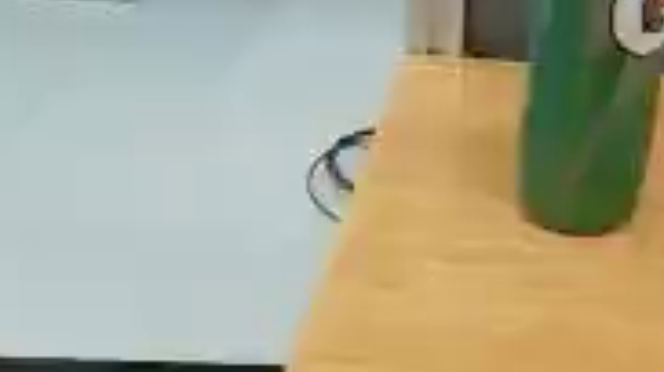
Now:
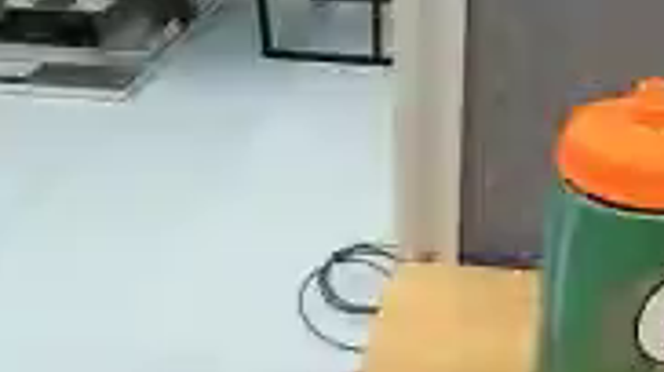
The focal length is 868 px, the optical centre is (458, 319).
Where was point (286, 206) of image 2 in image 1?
[292, 100]
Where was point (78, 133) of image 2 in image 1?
[85, 32]
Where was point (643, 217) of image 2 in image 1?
out of view
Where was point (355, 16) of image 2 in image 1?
out of view
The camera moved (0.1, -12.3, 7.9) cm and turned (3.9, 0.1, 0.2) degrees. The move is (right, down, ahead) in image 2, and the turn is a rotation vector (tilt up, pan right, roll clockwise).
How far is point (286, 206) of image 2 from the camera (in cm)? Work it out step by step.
In image 1: (292, 100)
Lens distortion: small
Corrected for the turn = (292, 100) rotated by (-3.9, -0.1, -0.2) degrees = (292, 162)
Disparity in y = 162 - 206 = -44 px
Pixels from centre = 162 - 319 = -157 px
Depth = (focal length * move down - pixels from centre * move ahead) / disparity = (868 * (-12.3) - (-157) * 7.9) / (-44) = (-10676.4 - (-1240.3)) / (-44) = -9436.1 / (-44) = 214.5 cm
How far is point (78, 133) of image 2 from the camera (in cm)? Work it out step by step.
In image 1: (85, 32)
Lens distortion: small
Corrected for the turn = (85, 32) rotated by (-3.9, -0.1, -0.2) degrees = (90, 97)
Disparity in y = 97 - 133 = -36 px
Pixels from centre = 97 - 319 = -222 px
Depth = (focal length * move down - pixels from centre * move ahead) / disparity = (868 * (-12.3) - (-222) * 7.9) / (-36) = (-10676.4 - (-1753.8)) / (-36) = -8922.6 / (-36) = 247.9 cm
